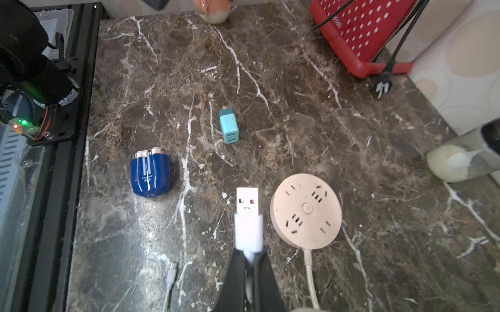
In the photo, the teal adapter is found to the left of the gripper.
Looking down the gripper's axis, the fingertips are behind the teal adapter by 235 millimetres.
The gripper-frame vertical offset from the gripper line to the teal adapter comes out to 13 millimetres up.
